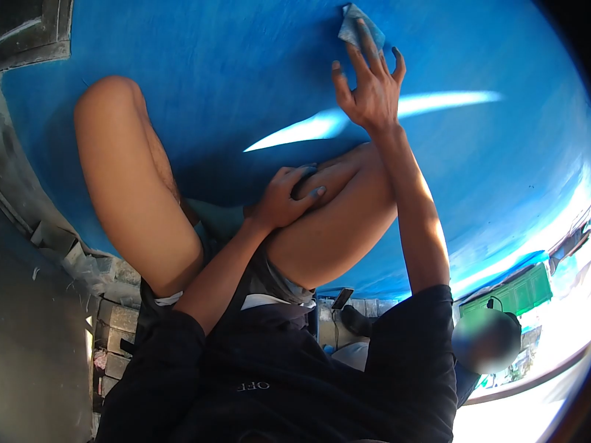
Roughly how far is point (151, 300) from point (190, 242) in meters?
0.130

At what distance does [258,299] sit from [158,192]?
25.6 centimetres

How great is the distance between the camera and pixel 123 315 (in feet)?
2.220

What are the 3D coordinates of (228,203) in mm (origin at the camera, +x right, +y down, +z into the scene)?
(-155, -43, 512)

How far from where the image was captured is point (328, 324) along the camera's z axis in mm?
1086

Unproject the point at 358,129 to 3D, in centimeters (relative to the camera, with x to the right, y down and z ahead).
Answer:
(12.0, -16.9, 38.7)

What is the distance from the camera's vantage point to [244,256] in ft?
1.271

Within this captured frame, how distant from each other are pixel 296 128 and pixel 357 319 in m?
1.054

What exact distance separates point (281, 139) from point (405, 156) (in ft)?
0.738

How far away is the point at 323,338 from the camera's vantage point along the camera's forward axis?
1060 mm

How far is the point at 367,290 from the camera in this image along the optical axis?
3.782 feet

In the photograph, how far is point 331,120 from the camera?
14.65 inches

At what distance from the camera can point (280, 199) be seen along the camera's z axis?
406 millimetres

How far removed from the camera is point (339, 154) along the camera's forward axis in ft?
1.418

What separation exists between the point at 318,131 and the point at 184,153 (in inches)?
10.64

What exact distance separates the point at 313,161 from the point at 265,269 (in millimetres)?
236

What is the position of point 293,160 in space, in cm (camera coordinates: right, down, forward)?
(-0.3, -12.2, 44.7)

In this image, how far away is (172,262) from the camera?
315mm
